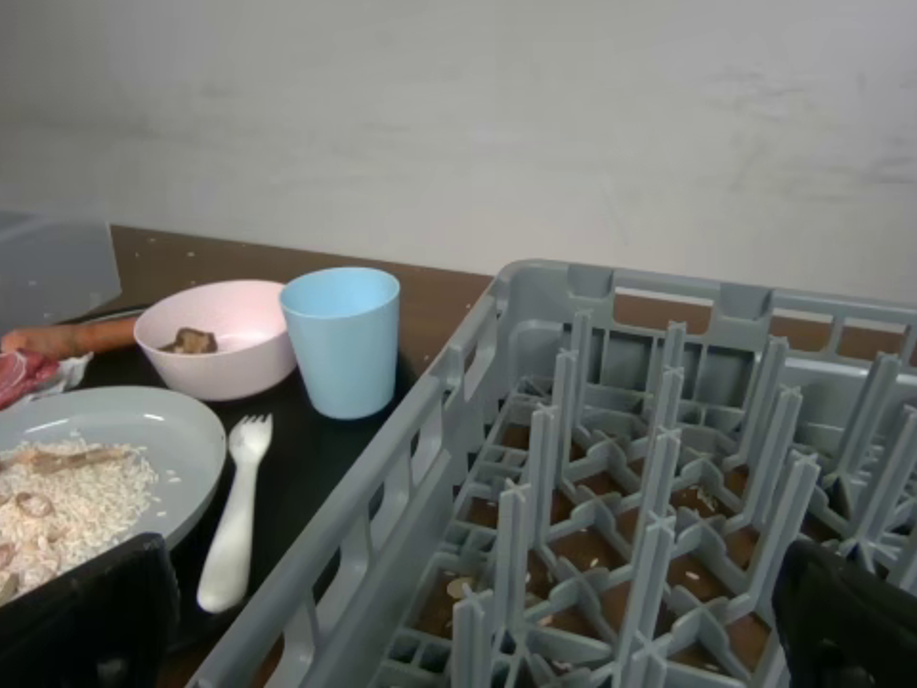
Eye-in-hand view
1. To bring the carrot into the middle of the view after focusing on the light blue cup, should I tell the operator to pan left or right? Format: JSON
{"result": "left"}
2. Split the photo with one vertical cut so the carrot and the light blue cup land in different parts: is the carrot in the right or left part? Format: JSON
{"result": "left"}
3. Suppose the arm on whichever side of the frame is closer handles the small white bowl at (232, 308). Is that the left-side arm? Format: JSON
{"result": "yes"}
